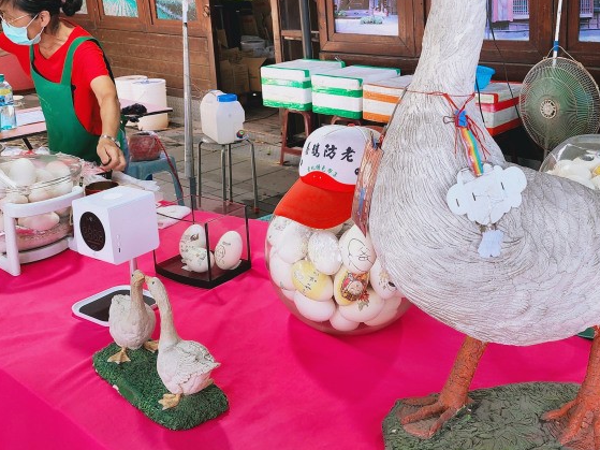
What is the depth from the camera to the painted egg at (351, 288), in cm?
124.6
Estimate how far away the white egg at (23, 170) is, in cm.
166.7
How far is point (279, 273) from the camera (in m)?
1.296
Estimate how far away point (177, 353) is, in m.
1.136
